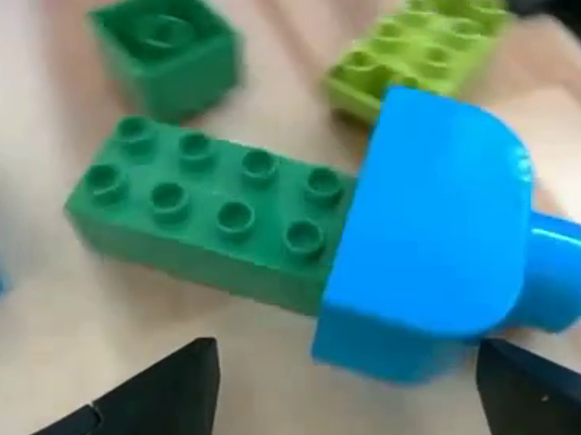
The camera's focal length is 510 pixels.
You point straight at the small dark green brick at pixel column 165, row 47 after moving 5 cm left and 7 cm up.
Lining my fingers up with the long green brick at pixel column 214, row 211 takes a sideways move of 3 cm left.
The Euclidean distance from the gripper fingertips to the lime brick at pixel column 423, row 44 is 10 cm.
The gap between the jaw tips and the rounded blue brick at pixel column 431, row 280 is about 3 cm.
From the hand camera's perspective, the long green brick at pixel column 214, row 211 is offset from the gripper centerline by 3 cm up.
